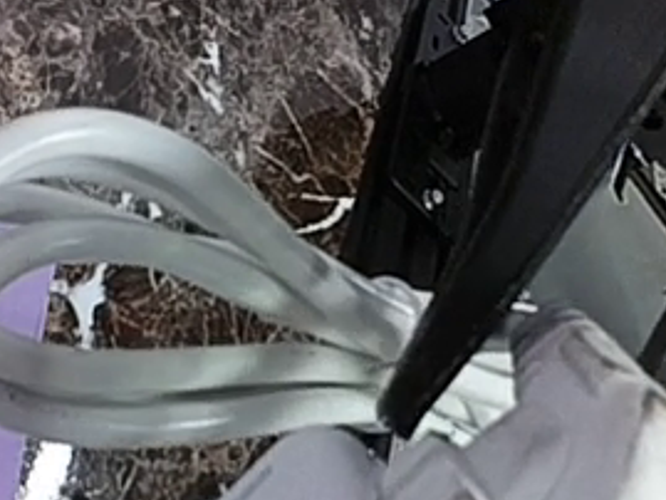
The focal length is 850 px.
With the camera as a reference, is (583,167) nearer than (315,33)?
Yes

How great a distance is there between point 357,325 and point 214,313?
0.726ft

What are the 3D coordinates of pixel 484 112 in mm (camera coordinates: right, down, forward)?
(92, -85, 515)

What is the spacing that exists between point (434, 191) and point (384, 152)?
0.04 m

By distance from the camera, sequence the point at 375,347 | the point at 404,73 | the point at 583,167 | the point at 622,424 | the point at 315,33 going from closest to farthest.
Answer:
the point at 622,424, the point at 583,167, the point at 375,347, the point at 315,33, the point at 404,73

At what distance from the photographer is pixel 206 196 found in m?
0.13

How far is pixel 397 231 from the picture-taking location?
470 mm

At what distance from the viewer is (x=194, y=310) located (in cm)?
35.0

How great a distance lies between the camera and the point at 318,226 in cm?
43.2

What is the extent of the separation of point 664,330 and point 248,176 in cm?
29.5

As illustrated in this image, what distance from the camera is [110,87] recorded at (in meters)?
0.36

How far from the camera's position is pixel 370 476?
0.08 meters

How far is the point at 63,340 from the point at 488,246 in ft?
0.77

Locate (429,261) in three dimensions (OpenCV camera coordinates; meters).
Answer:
(0.055, 0.006, 0.485)

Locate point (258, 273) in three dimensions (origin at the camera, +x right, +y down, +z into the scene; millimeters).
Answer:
(-12, 4, 137)

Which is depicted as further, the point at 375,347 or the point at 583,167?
the point at 375,347

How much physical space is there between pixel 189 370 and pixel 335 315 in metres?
0.03

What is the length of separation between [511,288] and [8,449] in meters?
0.17

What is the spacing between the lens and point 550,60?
0.10m

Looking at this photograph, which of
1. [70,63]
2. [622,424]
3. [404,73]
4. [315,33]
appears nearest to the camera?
[622,424]

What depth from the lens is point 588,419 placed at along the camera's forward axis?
2.99 inches

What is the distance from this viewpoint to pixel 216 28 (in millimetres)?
429

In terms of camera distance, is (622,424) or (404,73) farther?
(404,73)
